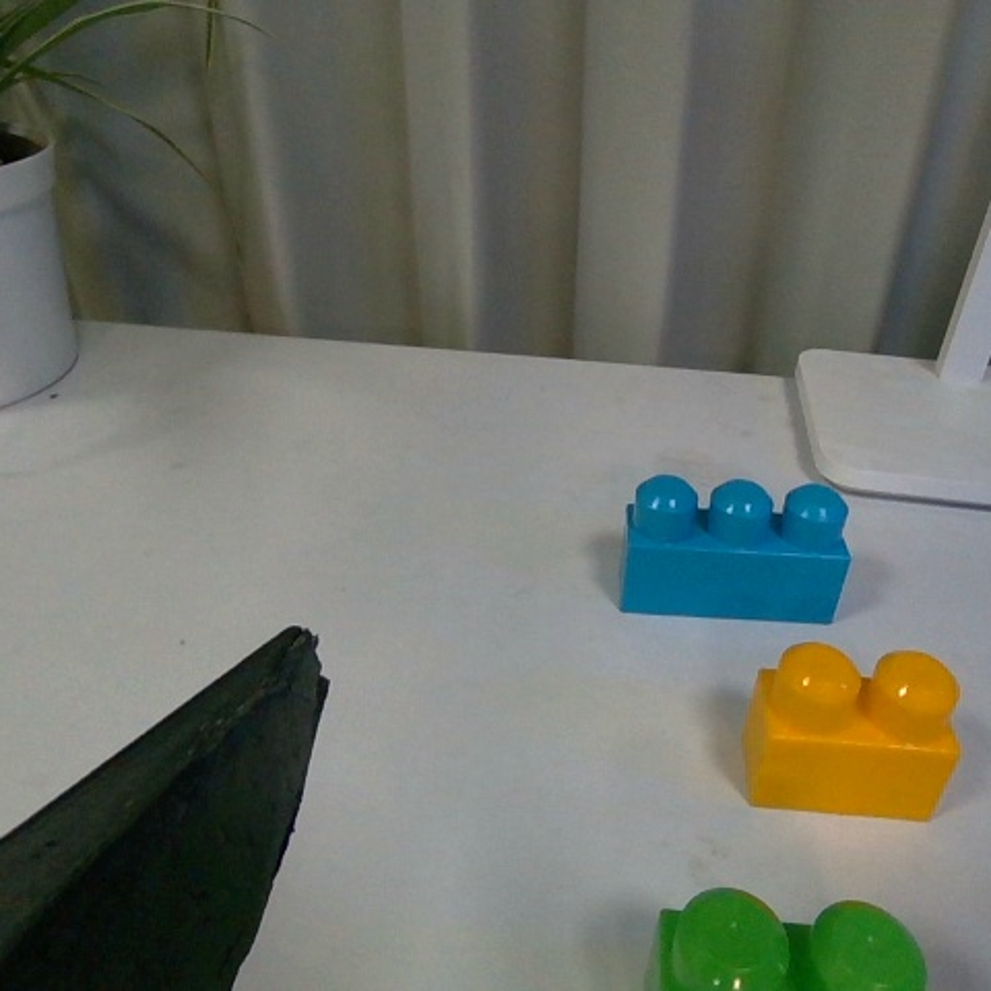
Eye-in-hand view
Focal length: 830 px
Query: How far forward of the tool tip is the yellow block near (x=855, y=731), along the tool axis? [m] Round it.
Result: Around 0.12 metres to go.
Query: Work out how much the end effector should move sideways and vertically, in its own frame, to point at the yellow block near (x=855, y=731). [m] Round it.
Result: You'd move 0.08 metres right and 0.13 metres down.
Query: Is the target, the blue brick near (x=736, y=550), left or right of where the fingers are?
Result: Confirmed: right.
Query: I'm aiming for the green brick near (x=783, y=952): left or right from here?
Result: From what I can see, right.
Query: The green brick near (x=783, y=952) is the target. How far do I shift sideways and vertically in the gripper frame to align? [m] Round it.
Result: You'd move 0.04 metres right and 0.12 metres down.
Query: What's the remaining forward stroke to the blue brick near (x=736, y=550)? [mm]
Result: Roughly 215 millimetres.
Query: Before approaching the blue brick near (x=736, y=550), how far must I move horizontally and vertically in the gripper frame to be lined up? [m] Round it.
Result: Move 0.06 metres right and 0.12 metres down.
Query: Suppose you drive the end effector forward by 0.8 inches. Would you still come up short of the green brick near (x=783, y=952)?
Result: yes
